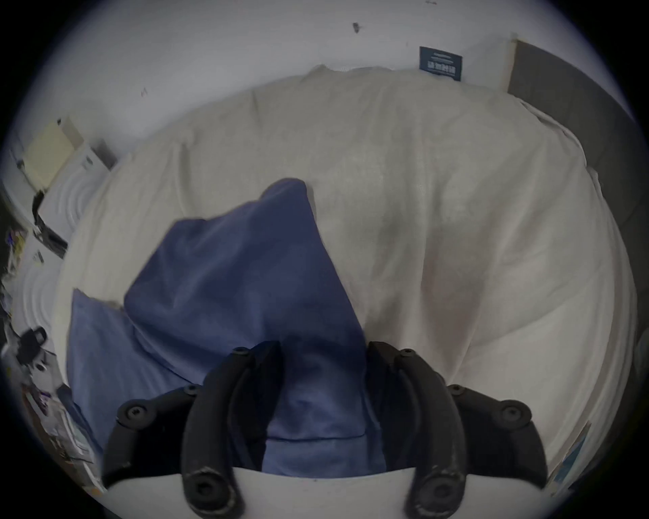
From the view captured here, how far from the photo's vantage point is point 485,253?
10.4cm

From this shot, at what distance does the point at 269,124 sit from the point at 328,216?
0.675 ft

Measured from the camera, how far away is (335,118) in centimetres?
20.3

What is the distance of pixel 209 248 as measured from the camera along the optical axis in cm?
19.2

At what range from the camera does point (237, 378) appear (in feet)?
0.256

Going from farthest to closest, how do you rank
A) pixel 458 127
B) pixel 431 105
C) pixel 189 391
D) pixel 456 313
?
pixel 431 105 > pixel 458 127 > pixel 456 313 > pixel 189 391

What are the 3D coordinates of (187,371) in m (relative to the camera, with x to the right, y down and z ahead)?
(-0.146, 0.120, 0.148)

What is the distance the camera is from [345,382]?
0.412 feet

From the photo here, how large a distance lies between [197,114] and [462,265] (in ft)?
2.353

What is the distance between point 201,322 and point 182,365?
0.058 metres

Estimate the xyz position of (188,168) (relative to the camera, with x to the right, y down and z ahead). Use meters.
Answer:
(-0.194, -0.131, 0.210)

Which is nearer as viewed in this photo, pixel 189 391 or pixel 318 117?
pixel 189 391

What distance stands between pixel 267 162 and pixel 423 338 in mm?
200

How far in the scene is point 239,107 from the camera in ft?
1.003

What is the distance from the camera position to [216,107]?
367 millimetres

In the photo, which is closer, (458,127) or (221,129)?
(458,127)

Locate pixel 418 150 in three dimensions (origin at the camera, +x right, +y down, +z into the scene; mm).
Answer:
(91, -105, 152)

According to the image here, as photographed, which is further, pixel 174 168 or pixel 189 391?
pixel 174 168

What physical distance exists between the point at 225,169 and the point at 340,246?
0.168m

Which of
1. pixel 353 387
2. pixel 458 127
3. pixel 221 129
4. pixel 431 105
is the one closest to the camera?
pixel 353 387

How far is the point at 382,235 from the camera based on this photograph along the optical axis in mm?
119

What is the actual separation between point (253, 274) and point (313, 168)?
4.47 inches

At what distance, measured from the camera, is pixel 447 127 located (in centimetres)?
17.1
